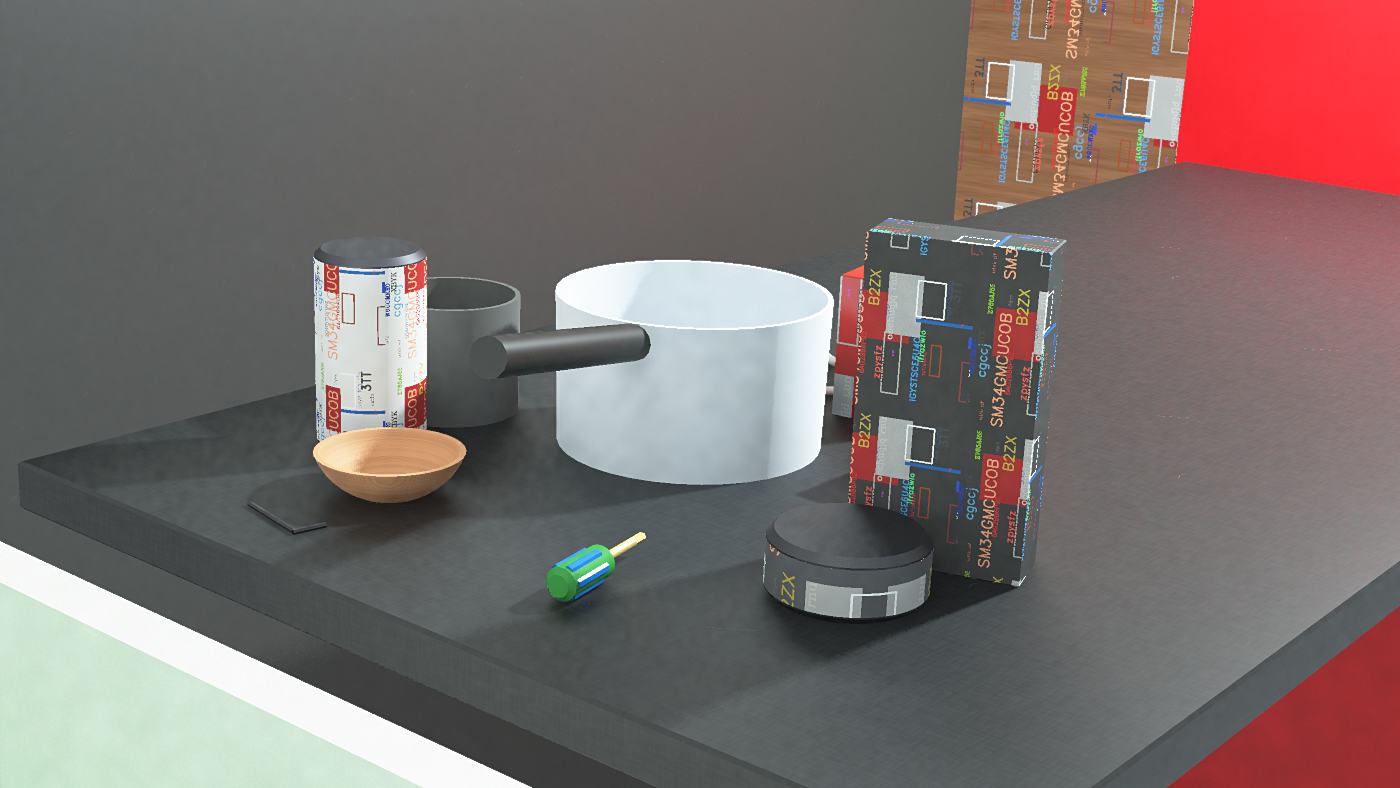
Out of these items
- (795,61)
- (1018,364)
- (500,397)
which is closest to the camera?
(1018,364)

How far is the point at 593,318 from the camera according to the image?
45.11 inches

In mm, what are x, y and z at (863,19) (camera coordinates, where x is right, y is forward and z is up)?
(188, 2266, 431)

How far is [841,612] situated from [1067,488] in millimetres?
264

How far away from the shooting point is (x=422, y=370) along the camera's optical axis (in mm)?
1180

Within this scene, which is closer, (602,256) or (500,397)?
(500,397)

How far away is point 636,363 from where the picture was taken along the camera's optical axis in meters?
1.137

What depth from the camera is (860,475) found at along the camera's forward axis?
3.414ft

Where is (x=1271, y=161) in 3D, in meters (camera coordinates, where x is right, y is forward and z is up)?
(0.644, 2.216, 0.262)

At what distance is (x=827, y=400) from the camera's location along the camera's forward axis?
132.5 cm

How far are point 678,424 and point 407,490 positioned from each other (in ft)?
0.535

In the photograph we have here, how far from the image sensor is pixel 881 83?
7.623 feet

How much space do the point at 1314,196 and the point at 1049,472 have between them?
1039 millimetres

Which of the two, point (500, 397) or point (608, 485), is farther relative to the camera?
point (500, 397)

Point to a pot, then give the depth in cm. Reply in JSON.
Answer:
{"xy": [680, 374], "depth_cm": 113.2}

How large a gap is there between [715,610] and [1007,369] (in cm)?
19.1

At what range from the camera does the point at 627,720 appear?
2.839 feet

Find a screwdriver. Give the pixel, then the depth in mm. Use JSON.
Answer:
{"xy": [586, 569], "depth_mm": 983}

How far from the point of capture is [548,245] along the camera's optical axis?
1930 millimetres
